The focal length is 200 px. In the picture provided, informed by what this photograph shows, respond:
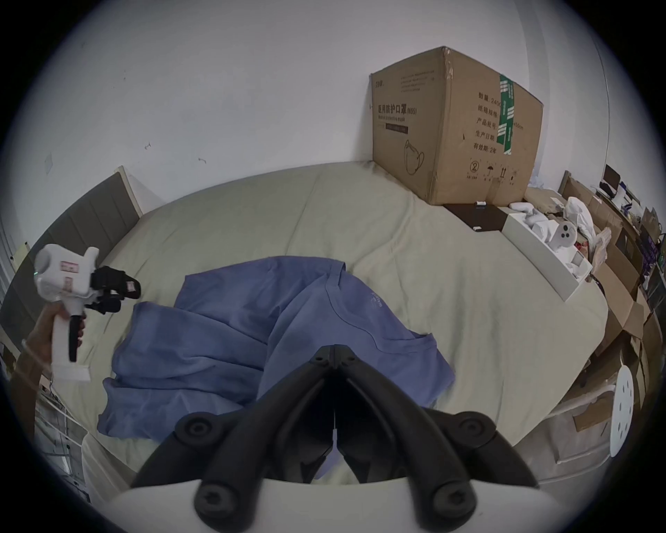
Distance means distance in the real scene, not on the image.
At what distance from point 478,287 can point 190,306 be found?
53.0 cm

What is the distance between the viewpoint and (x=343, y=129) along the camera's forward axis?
86.0 centimetres

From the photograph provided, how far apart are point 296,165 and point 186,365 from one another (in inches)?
39.89

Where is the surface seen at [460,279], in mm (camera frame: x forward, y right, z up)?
(318, 239, -23)

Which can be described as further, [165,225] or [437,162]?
[165,225]

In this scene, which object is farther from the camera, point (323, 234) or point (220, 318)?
point (323, 234)

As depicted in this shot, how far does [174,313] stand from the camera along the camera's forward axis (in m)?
0.239

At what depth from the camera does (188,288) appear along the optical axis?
334mm

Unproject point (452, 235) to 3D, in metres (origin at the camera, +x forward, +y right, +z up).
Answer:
(0.422, 0.293, 0.078)

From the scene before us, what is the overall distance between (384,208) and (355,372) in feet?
1.687

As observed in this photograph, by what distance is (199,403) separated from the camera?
0.545 feet

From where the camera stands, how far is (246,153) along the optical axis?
85.5 centimetres

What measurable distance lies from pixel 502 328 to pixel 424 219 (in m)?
0.333

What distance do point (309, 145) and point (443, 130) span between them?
27.64 inches

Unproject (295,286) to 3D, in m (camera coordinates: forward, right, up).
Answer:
(0.313, -0.060, -0.031)

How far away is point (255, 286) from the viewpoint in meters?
0.321

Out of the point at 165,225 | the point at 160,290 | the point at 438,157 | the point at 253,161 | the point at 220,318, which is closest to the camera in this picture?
the point at 220,318

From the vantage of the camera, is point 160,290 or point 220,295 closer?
point 220,295

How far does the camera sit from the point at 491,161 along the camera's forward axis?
1.462 feet

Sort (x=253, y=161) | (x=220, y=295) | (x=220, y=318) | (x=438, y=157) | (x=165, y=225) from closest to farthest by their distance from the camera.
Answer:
(x=220, y=318) < (x=220, y=295) < (x=438, y=157) < (x=165, y=225) < (x=253, y=161)

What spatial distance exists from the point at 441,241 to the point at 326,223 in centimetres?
27.8

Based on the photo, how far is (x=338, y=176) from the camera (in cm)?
77.2

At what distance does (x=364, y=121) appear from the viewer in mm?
843
